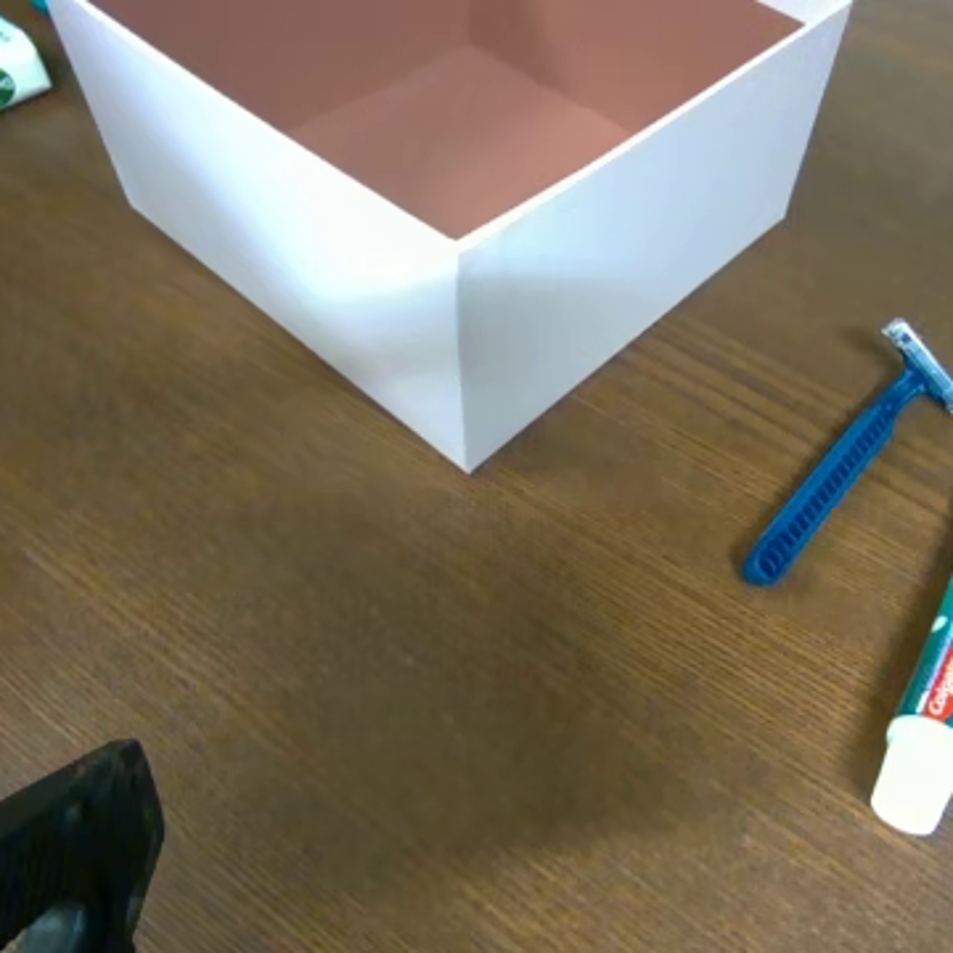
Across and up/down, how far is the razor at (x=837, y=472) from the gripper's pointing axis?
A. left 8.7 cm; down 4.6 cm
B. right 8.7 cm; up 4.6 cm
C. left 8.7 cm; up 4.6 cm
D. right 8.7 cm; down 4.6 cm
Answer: D
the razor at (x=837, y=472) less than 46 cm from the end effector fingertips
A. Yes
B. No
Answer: A
